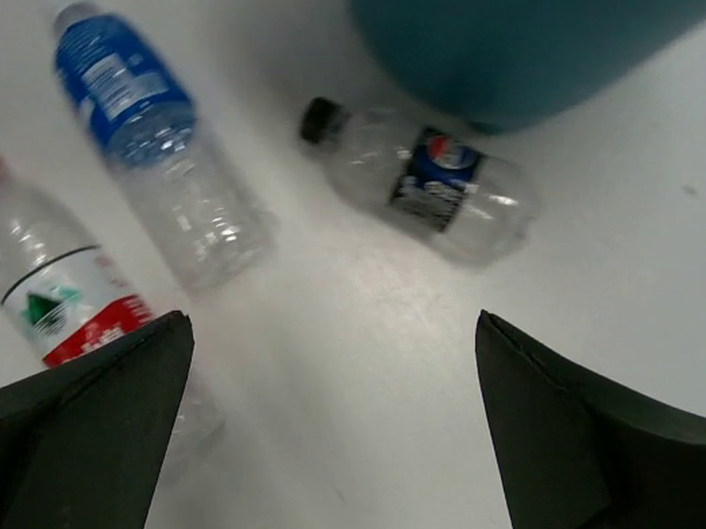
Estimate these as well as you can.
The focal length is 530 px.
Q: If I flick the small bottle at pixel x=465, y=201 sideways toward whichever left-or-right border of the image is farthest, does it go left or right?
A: left
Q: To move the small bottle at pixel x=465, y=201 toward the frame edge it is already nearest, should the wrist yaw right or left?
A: left
